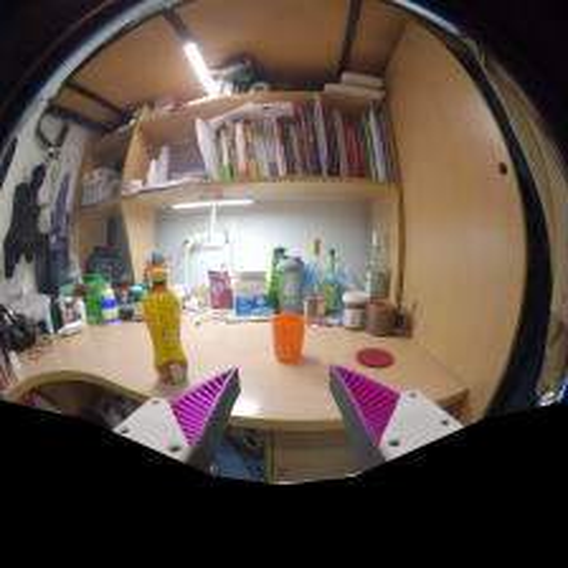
- Looking at this photo, what's the depth of the orange cup at pixel (287,335)? Answer in mm. A rough figure will do.
- Its depth is about 456mm.
- how far apart the round magenta coaster at pixel (376,358) and the orange cup at pixel (287,335)
Answer in mm. A rough figure will do.
- They're about 216mm apart.
- Find the depth of the pale wooden desk at pixel (254,389). Answer in mm. A rough figure will do.
- Depth: 364mm.
- Range to the round magenta coaster at pixel (376,358)? Answer in mm. A rough figure will do.
- I'd say 462mm.
